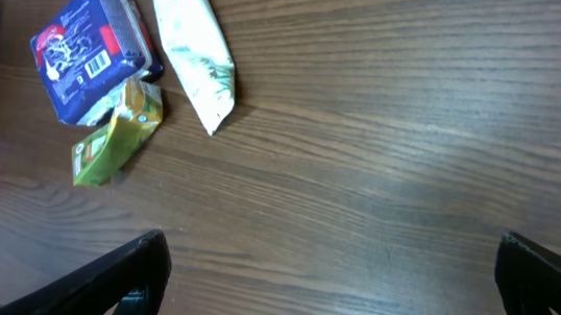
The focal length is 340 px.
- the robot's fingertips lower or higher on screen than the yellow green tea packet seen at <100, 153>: Lower.
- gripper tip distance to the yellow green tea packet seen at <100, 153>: 373mm.
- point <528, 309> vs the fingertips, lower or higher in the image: Lower.
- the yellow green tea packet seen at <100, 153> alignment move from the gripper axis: 255mm to the left / 110mm down.
